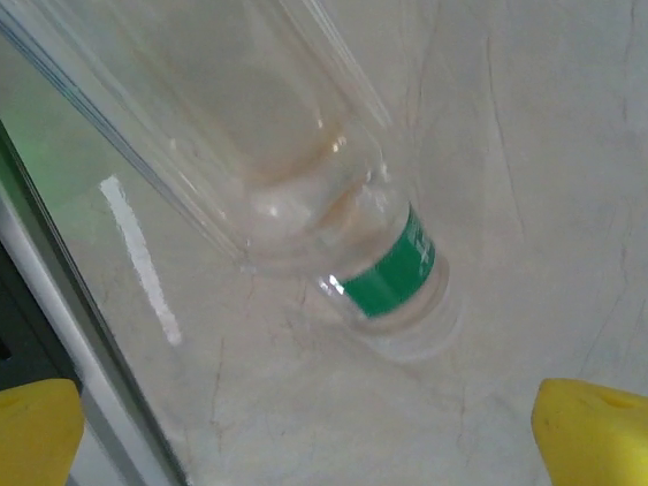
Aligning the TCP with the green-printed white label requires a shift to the right.
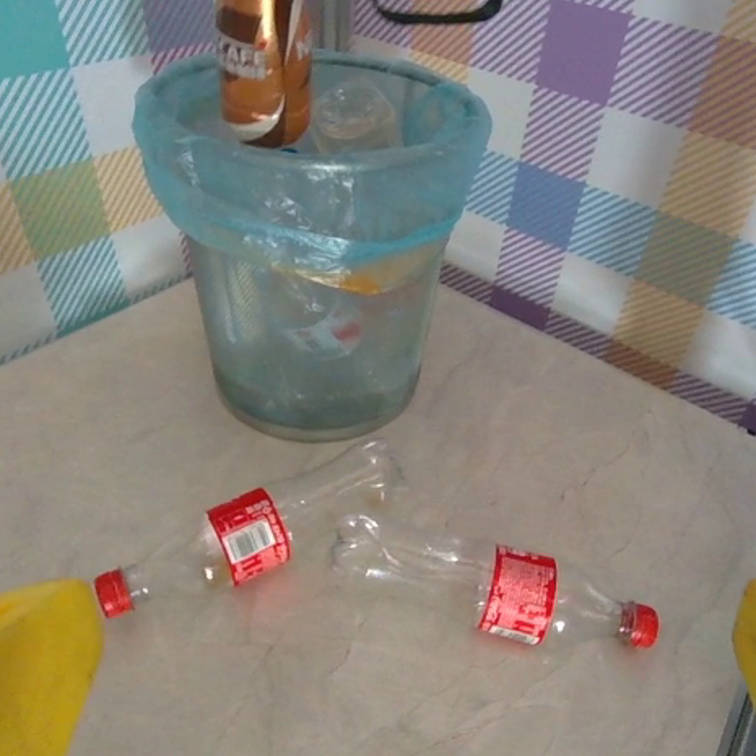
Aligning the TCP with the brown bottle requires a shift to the left.
